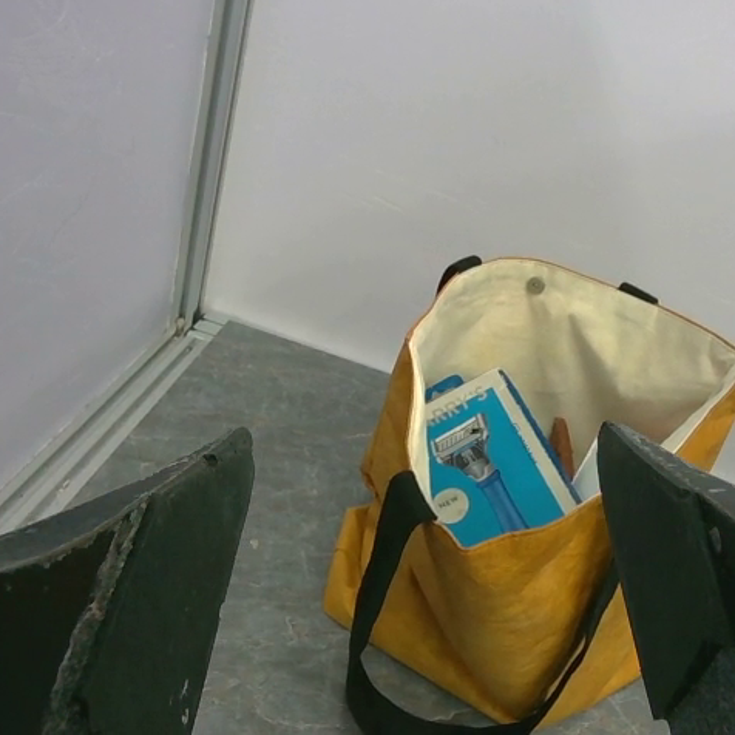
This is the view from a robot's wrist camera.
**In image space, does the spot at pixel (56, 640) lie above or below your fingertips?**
below

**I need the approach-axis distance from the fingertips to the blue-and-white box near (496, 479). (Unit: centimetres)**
about 14.5 centimetres

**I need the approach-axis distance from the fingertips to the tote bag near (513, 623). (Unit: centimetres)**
about 2.4 centimetres

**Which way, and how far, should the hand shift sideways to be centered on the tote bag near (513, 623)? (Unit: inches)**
1.8 inches right

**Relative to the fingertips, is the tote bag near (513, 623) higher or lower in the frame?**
lower

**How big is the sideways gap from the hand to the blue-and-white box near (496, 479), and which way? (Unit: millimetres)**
50 millimetres right

